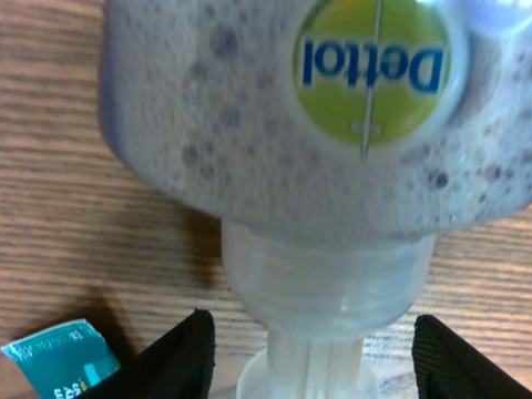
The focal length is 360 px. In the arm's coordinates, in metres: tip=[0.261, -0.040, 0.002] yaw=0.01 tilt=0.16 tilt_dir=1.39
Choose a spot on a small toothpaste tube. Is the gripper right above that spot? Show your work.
Small toothpaste tube: pixel (65, 360)
Spot straight below the gripper: (313, 328)
Gap right in the picture ≈ -0.071 m
Gap up in the picture ≈ -0.014 m
Picture right, in the arm's axes = (cos(yaw), sin(yaw)) = (cos(0.01), sin(0.01)) = (1.000, 0.010)
Picture up, in the arm's axes = (-sin(yaw), cos(yaw)) = (-0.010, 1.000)
Move = gap right × picture right + gap up × picture up = -0.071 × (1.000, 0.010) + (-0.014) × (-0.010, 1.000) = (-0.071, -0.015) m
Goal = tip + move = (0.261, -0.040) + (-0.071, -0.015) = (0.190, -0.055) m
Distance to move = √((-0.071)² + (-0.015)²) = 0.073 m
Lined up (within 0.02 m)? 0.073 ≥ 0.02, so no
